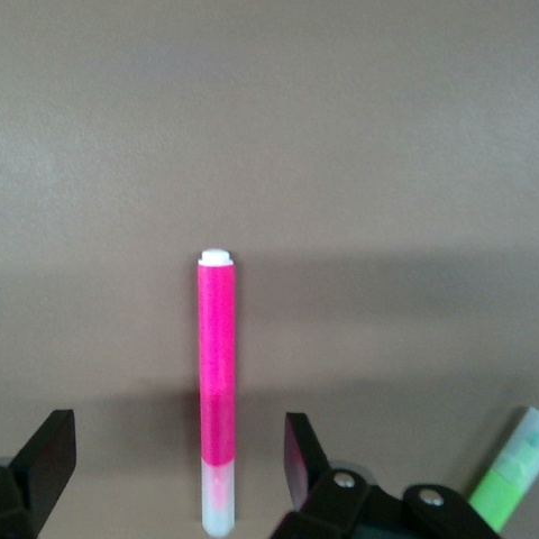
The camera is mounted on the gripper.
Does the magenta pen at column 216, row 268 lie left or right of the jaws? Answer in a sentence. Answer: Aligning the TCP with the magenta pen at column 216, row 268 requires a shift to the right.
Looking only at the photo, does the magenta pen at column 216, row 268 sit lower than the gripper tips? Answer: No.
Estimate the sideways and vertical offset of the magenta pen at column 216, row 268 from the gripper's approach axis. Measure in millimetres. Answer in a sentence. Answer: To line the gripper up with the magenta pen at column 216, row 268 in its own frame, it should move 12 mm right and 58 mm up.
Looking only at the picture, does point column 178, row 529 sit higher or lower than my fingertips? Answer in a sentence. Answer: In the picture, point column 178, row 529 appears lower than the fingertips.
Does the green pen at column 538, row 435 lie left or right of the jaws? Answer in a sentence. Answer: Aligning the TCP with the green pen at column 538, row 435 requires a shift to the right.
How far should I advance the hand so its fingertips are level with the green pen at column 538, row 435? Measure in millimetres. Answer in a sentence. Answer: Only counting the approach direction, the green pen at column 538, row 435 is forward of the fingertip plane by 27 mm.
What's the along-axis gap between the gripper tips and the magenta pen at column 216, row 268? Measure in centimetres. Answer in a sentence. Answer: The fingertips would draw level with the magenta pen at column 216, row 268 after a forward move of 2.3 cm.
